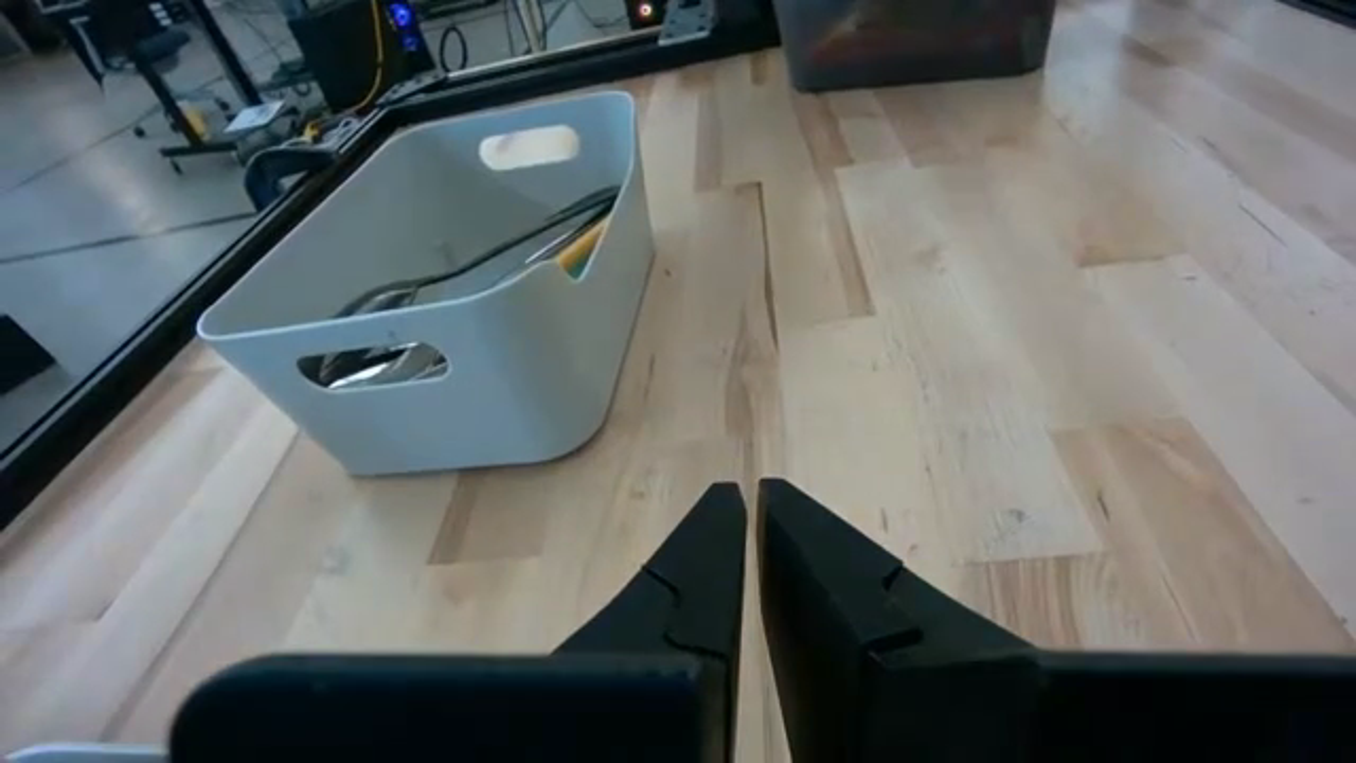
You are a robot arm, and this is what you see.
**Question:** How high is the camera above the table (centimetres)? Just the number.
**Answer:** 18.5

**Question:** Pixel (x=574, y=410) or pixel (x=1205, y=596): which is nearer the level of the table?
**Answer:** pixel (x=1205, y=596)

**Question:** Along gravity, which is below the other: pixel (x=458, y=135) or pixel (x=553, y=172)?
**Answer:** pixel (x=553, y=172)

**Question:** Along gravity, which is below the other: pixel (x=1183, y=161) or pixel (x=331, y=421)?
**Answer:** pixel (x=1183, y=161)

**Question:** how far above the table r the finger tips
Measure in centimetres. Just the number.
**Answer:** 9.9

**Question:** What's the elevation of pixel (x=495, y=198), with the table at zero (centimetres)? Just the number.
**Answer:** 3.6

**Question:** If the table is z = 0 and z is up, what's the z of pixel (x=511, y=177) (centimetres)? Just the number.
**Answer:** 4.6

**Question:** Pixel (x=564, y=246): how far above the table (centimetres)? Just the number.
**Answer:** 3.2

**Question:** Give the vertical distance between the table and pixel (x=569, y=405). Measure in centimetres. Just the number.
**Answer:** 2.5

